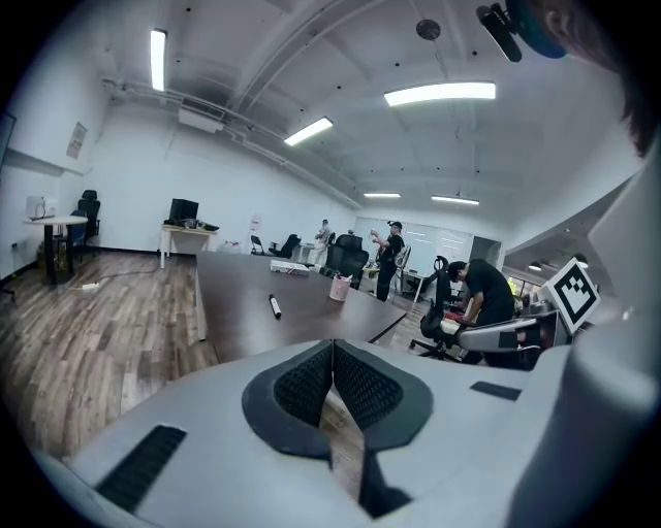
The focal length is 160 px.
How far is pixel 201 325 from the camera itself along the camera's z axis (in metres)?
1.012

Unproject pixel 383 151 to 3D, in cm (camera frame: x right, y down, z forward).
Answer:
(139.7, -302.4, 350.5)

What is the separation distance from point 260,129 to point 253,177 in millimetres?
1194

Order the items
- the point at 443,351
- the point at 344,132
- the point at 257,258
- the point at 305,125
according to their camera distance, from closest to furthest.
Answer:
the point at 257,258
the point at 443,351
the point at 305,125
the point at 344,132

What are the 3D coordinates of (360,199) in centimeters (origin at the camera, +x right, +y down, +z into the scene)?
(125.9, -274.8, 627.6)

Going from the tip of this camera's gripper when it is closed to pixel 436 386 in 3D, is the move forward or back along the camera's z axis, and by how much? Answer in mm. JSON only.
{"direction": "back", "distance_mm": 64}

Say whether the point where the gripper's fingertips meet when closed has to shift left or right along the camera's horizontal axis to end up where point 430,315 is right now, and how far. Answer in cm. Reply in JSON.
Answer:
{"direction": "right", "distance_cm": 109.3}

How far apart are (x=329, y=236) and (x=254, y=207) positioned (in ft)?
7.165

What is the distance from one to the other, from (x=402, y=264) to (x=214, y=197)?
13.703ft

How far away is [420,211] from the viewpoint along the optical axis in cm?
488.3

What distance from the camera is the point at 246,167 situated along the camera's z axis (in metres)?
3.197

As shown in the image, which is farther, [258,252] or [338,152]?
[338,152]

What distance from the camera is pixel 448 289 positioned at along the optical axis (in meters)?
1.441

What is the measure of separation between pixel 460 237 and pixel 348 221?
424.5cm

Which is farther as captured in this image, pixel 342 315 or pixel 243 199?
pixel 243 199

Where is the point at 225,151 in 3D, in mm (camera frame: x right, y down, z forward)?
(-2456, -2632, 2725)

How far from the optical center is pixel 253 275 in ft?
2.435

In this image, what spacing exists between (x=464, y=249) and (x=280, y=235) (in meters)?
5.600

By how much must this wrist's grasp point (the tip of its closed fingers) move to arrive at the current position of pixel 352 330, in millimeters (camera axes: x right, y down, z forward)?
(60, 161, 363)

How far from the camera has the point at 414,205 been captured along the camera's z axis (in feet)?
16.494

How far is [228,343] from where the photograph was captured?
0.269 metres

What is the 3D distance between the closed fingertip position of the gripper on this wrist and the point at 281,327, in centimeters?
33.9

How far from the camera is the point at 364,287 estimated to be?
4.216 m

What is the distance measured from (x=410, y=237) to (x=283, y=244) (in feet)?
13.848

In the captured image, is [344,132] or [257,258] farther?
[344,132]

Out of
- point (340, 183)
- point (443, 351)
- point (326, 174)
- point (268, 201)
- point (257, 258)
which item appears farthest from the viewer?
point (340, 183)

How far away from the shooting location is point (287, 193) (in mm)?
4220
